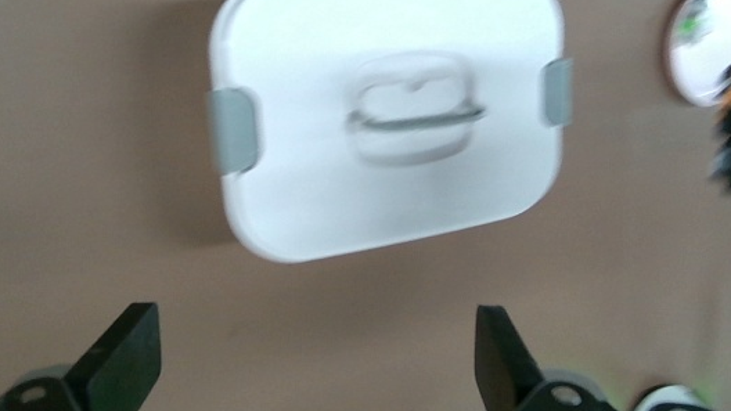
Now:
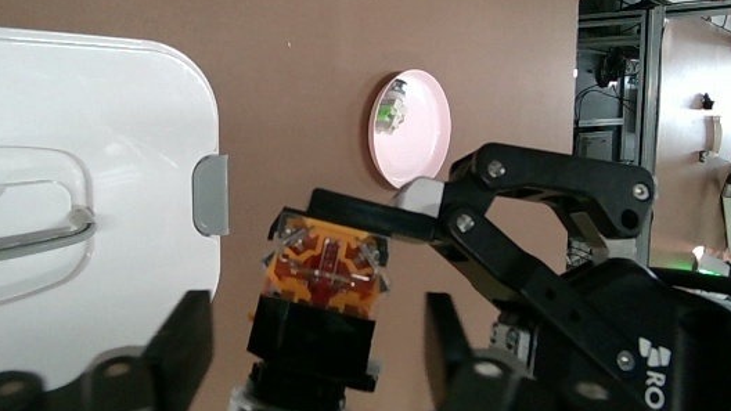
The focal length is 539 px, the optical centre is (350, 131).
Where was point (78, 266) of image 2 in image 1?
[464, 142]
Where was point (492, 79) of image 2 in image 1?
out of view
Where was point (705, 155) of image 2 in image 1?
out of view
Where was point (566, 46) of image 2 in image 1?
out of view
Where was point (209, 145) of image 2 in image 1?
[554, 52]
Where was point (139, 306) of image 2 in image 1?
[501, 176]
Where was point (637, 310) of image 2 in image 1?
out of view
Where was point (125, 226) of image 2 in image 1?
[494, 114]
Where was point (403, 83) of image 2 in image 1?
out of view
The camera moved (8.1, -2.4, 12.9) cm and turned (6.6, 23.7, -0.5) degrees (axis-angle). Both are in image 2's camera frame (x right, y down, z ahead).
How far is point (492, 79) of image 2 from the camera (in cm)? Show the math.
Match in image 1: out of view, so can't triangulate
Estimated depth ≈ 98.1 cm
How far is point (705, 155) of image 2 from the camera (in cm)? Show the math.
Match in image 1: out of view, so can't triangulate
Estimated depth ≈ 216.8 cm
